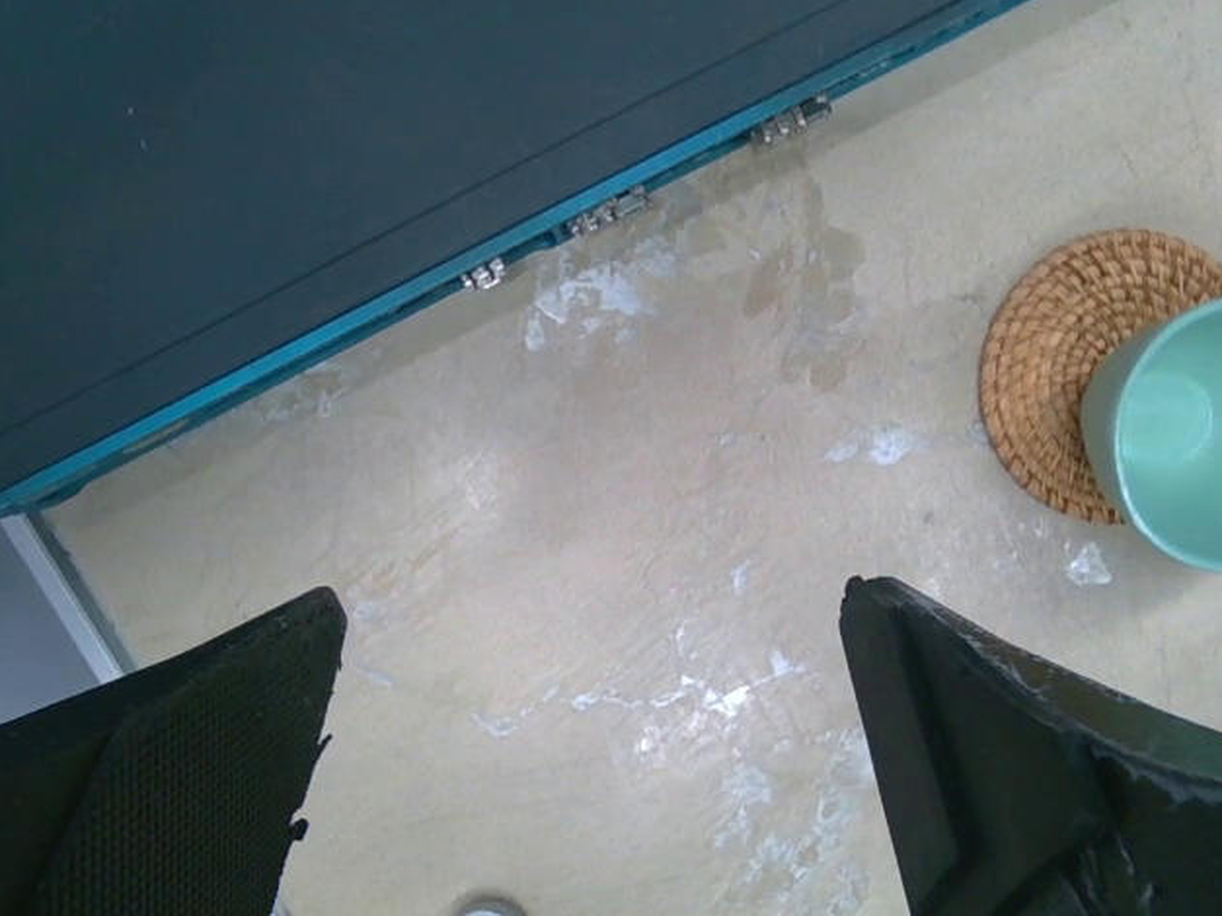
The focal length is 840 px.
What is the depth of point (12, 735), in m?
0.08
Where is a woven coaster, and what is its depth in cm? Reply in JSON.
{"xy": [1127, 277], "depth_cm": 30.0}
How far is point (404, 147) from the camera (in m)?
0.25
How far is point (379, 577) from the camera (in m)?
0.31
